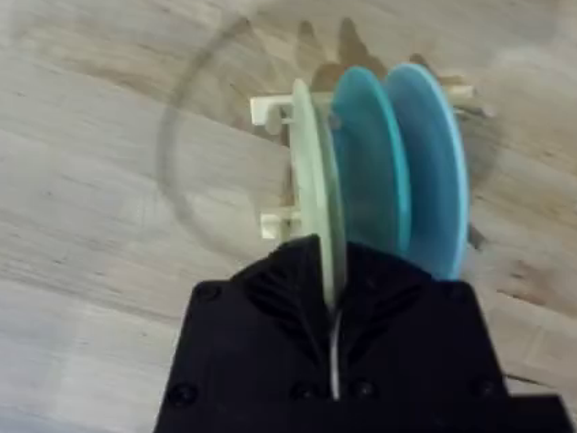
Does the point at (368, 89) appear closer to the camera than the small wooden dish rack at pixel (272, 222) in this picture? yes
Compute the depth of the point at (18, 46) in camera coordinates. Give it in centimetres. 28 centimetres
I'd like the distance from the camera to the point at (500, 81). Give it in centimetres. 29 centimetres
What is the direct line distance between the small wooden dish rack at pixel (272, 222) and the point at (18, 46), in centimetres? 16 centimetres
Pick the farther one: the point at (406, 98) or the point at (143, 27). the point at (143, 27)
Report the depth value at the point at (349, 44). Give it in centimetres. 28 centimetres
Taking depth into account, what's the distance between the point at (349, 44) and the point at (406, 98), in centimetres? 8 centimetres
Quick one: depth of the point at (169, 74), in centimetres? 28 centimetres
